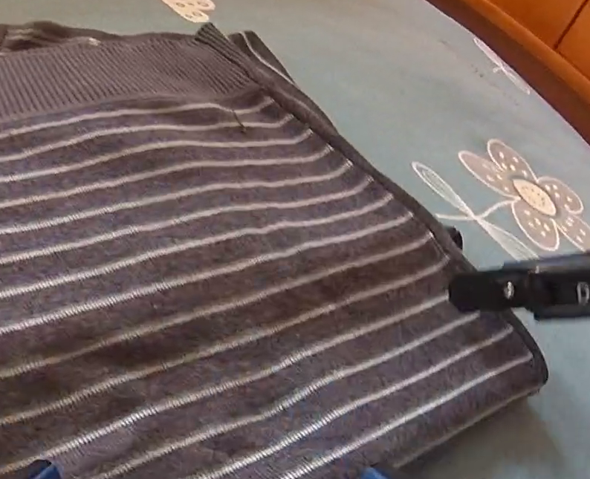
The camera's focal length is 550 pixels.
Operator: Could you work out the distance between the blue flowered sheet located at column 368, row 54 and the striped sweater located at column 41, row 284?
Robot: 17.0 inches.
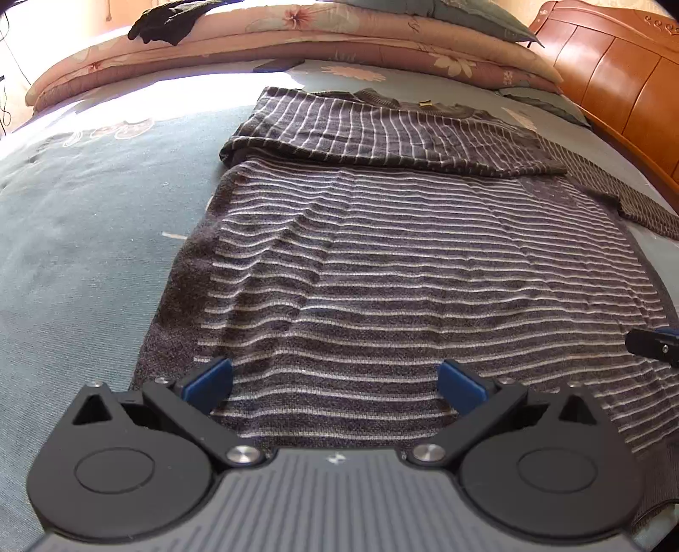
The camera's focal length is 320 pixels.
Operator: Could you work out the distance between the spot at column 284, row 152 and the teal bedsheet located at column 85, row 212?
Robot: 8.0 inches.
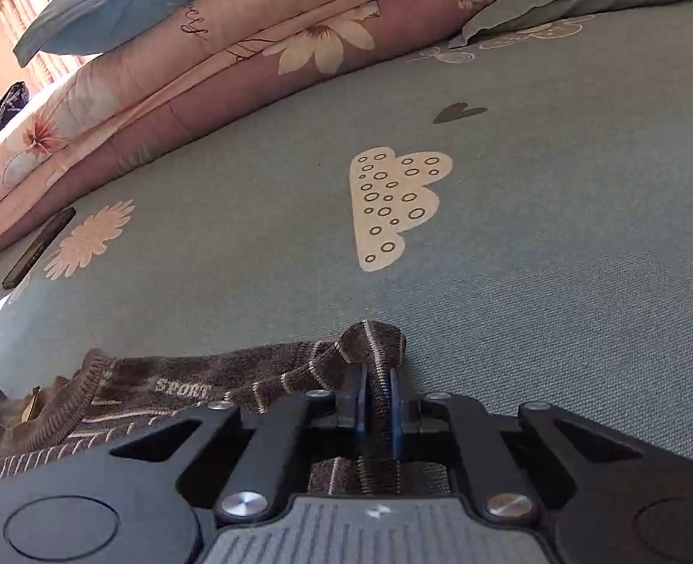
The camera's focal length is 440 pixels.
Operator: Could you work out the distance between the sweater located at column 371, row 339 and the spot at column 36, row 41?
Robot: 23.3 inches.
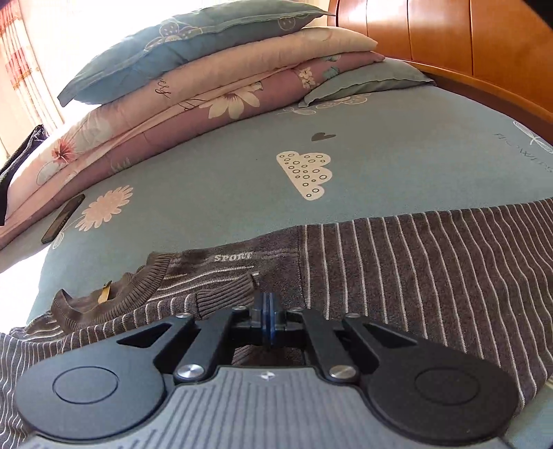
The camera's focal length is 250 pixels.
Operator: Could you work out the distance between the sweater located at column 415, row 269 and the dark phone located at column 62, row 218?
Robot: 27.5 inches.
